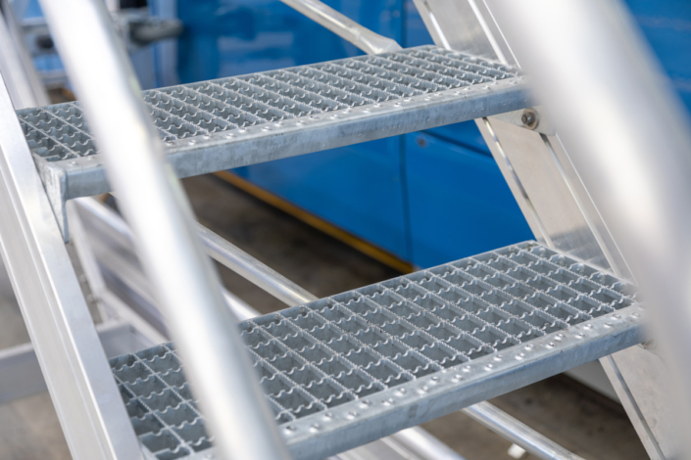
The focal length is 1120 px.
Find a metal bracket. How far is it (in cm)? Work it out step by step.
Location: (528, 119)
Edges: (488, 116), (553, 125)
Apparent size = sqrt((553 - 488)^2 + (125 - 116)^2) = 66 px
Real size: about 9.0 cm
Depth = focal length * real size / apparent size = 1120 * 9.0 / 66 = 152.7 cm
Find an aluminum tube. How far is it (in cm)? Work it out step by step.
Location: (219, 254)
Edges: (75, 200), (317, 298)
Apparent size = sqrt((317 - 75)^2 + (298 - 200)^2) = 261 px
Real size: about 42.1 cm
Depth = focal length * real size / apparent size = 1120 * 42.1 / 261 = 180.7 cm
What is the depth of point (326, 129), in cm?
134.3
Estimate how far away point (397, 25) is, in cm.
259.0
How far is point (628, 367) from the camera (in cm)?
152.8
